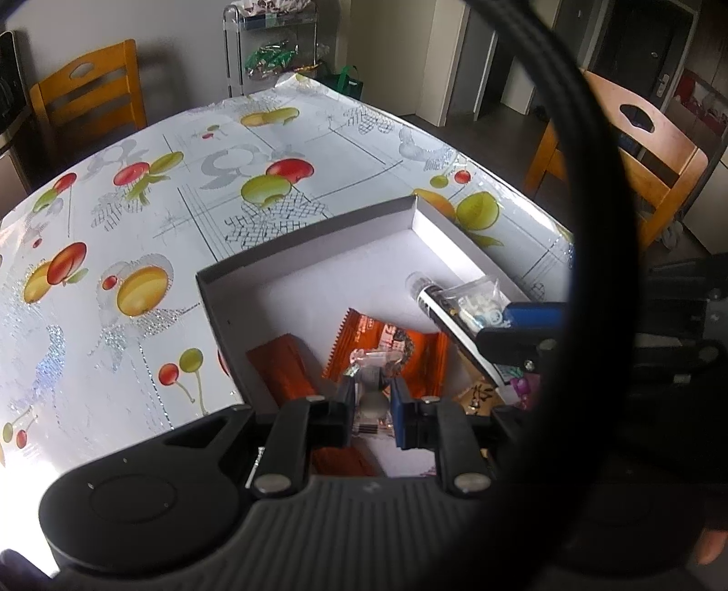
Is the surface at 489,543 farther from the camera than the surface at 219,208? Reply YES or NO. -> NO
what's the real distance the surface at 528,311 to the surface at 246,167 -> Estimated: 34.6 centimetres.
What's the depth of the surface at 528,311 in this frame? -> Roughly 15.6 centimetres.
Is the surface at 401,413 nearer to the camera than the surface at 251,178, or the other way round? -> Pretty sure it's the surface at 401,413.
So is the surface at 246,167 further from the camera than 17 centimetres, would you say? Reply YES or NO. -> YES
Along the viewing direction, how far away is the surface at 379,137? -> Maybe 39.4 centimetres.
